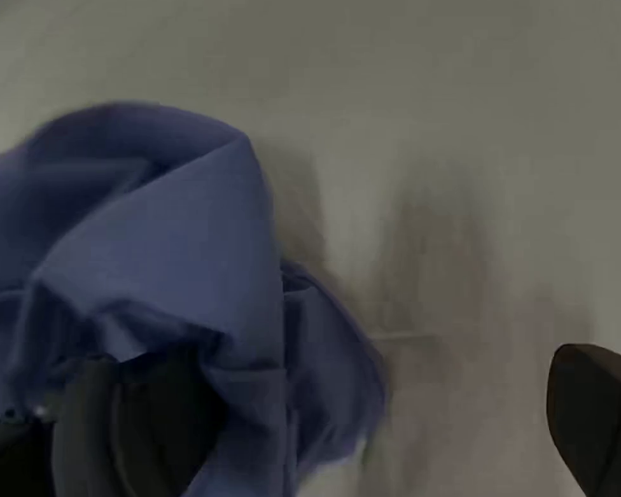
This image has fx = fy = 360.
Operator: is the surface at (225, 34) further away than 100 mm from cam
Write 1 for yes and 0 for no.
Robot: 1
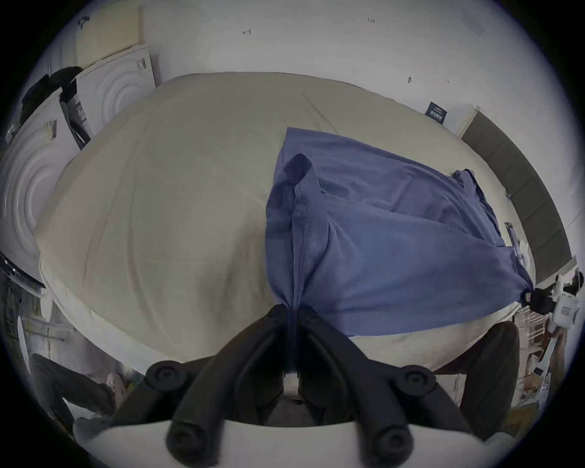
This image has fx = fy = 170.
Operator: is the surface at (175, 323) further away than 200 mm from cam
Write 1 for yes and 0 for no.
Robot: 0
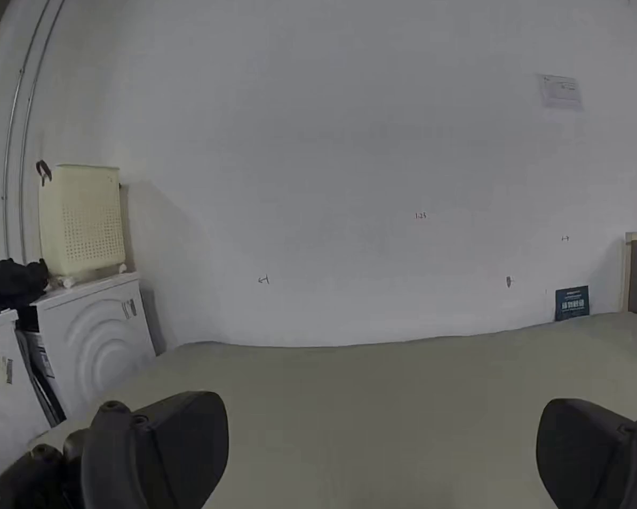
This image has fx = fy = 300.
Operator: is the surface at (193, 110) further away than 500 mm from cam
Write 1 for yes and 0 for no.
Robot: 1
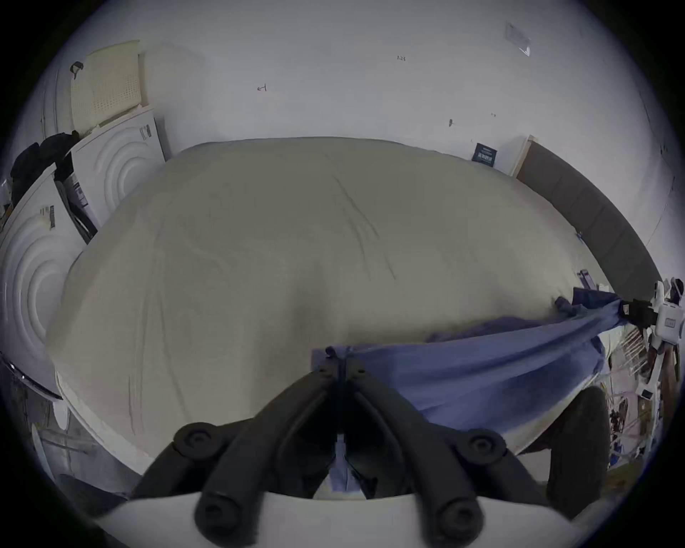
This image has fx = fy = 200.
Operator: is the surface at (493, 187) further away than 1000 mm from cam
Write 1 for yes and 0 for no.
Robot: 0
